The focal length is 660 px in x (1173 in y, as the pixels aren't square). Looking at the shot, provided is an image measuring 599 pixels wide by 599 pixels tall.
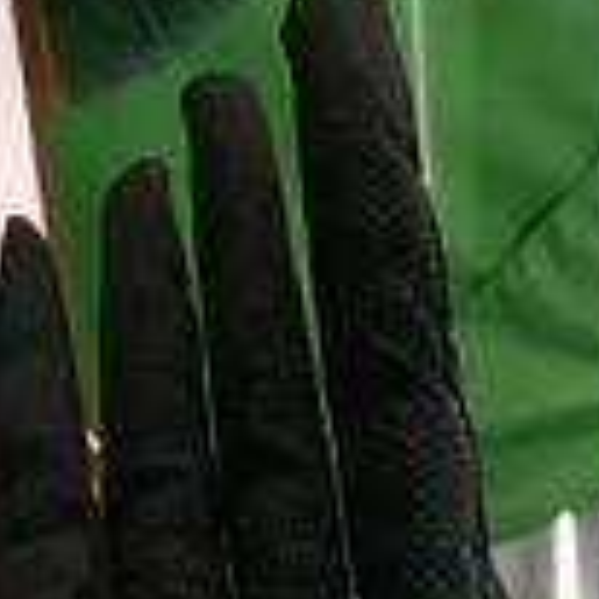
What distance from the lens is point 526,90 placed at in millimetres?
1455

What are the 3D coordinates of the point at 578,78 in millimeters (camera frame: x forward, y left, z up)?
(1459, -582, 261)

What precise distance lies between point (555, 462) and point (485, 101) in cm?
48.7

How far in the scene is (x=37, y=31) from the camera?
0.46m

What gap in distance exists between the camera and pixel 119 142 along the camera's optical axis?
52.52 inches

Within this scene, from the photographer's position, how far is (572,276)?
1.51m

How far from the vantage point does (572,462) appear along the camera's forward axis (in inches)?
60.78

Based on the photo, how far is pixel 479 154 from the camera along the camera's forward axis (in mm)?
1466

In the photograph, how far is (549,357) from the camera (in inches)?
59.94

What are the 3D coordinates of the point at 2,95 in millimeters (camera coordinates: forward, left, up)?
(376, 177, 68)

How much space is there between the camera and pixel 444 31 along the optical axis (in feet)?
4.69

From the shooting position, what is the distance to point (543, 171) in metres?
1.48

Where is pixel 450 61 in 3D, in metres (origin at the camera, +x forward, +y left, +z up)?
(1.438, -0.314, 0.283)
